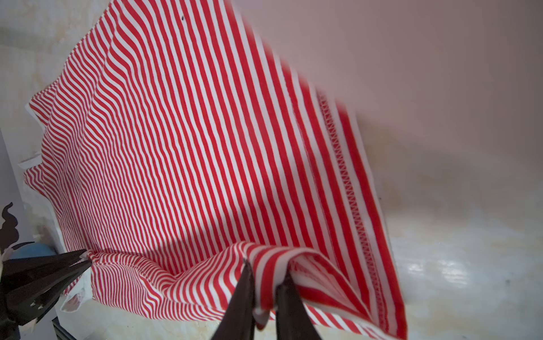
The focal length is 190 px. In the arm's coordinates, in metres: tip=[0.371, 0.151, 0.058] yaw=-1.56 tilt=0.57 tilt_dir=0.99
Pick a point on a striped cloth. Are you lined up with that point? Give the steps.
Striped cloth: at (202, 167)
Spot straight below the gripper: (298, 231)
Offset right in the picture ~ -0.087 m
Offset up in the picture ~ 0.037 m
Picture right, in the arm's axes = (cos(yaw), sin(yaw)) = (cos(-1.56), sin(-1.56)) = (0.011, -1.000)
Picture up, in the arm's axes = (-sin(yaw), cos(yaw)) = (1.000, 0.011)
Move = offset right * picture right + offset up * picture up = -0.087 * (0.011, -1.000) + 0.037 * (1.000, 0.011) = (0.036, 0.087) m
Goal = tip + move = (0.371, 0.151) + (0.036, 0.087) = (0.407, 0.238) m
Distance to move = sqrt(0.036**2 + 0.087**2) = 0.094 m
Lined up (within 0.02 m)? 0.094 >= 0.02, so no
